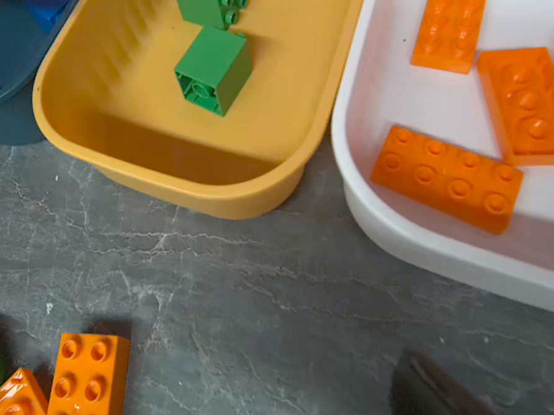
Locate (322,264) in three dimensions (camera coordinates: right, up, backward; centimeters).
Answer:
(2.1, -2.6, -24.1)

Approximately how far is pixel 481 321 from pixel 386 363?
4.8 cm

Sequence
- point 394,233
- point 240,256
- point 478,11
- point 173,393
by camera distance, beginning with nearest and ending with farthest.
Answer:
point 394,233 < point 173,393 < point 240,256 < point 478,11

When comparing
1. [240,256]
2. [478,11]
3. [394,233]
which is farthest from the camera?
[478,11]

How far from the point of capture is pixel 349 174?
7.28 inches

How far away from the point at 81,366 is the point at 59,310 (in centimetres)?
4.4

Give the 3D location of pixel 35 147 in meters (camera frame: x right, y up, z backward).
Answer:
(-0.173, 0.039, -0.271)

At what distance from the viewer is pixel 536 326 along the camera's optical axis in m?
0.231

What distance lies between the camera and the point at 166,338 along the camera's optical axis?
0.229m

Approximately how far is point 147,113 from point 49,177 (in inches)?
3.14

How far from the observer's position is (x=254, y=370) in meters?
0.224

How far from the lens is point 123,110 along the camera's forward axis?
0.274 metres

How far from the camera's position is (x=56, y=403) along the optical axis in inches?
7.91

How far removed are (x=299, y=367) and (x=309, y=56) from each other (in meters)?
0.176

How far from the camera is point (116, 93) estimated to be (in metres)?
0.274

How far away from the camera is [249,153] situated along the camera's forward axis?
25.9 centimetres

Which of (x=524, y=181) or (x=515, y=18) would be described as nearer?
(x=524, y=181)

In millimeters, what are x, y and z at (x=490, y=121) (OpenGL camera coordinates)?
(114, 47, -262)

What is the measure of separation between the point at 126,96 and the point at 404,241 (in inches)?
7.79

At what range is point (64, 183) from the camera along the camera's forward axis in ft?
0.852

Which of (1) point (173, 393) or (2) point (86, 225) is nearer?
(1) point (173, 393)

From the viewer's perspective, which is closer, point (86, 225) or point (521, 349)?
point (521, 349)

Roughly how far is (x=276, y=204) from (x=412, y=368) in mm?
143
